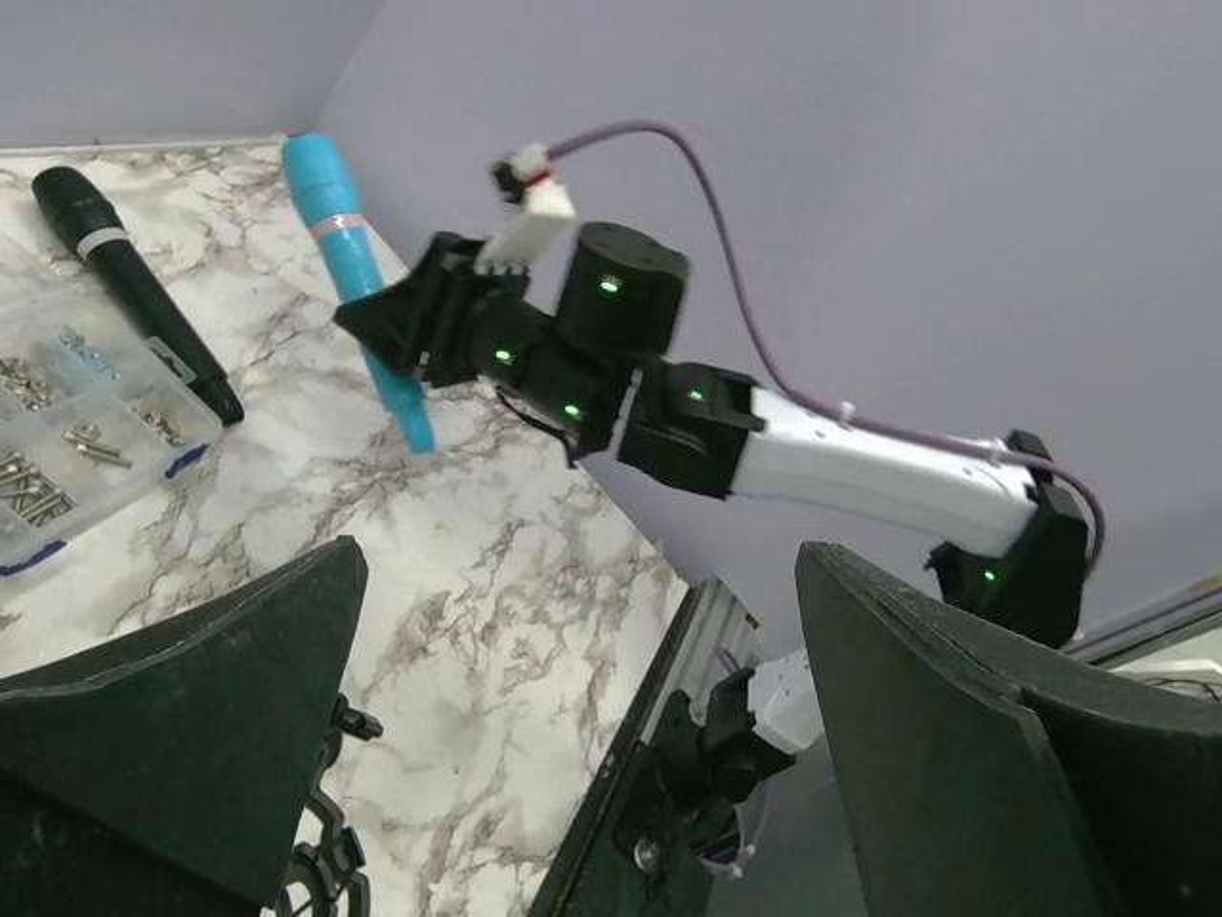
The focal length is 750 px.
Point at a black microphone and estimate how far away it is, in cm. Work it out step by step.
Pixel: (79, 211)
Endpoints: (44, 172), (244, 413)
Size in pixels = √((244 − 44)² + (413 − 172)²) = 313 px
True size ≈ 23.3 cm
Distance from the camera = focal length × true size / size in pixels = 750 × 23.3 / 313 = 55.8 cm
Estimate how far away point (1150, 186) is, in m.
0.642
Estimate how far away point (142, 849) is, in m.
0.078
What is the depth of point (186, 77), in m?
0.682
